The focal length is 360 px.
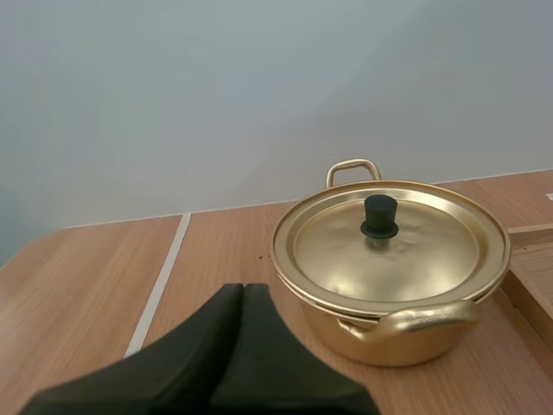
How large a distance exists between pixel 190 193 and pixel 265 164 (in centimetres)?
11.0

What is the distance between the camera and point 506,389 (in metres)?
0.227

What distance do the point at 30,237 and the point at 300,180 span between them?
0.396 meters

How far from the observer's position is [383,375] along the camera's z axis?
24.8cm

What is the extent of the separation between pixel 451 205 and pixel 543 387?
0.454 feet

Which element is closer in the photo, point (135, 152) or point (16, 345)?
point (16, 345)

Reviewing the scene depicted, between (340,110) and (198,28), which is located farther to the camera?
(340,110)

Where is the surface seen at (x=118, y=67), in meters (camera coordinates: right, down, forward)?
(-0.176, -0.157, 0.403)

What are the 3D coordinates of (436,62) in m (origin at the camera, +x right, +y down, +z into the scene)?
(0.181, -0.164, 0.400)

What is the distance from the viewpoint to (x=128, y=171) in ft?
1.538

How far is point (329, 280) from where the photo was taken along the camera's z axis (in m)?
0.241

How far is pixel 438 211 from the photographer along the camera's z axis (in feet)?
0.970

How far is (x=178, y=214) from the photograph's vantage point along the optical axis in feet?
1.640

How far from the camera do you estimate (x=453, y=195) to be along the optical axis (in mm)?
299

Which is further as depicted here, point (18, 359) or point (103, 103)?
point (103, 103)

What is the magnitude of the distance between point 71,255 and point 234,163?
231 mm

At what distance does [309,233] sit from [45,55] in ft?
1.157

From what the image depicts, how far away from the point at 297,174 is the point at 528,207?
0.272 m

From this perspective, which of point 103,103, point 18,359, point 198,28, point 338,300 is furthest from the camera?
point 103,103

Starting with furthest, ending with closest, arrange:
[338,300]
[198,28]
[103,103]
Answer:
[103,103]
[198,28]
[338,300]

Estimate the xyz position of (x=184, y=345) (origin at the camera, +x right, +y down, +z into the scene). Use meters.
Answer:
(-0.019, 0.029, 0.075)

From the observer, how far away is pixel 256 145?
0.450 meters

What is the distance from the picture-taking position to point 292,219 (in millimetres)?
309
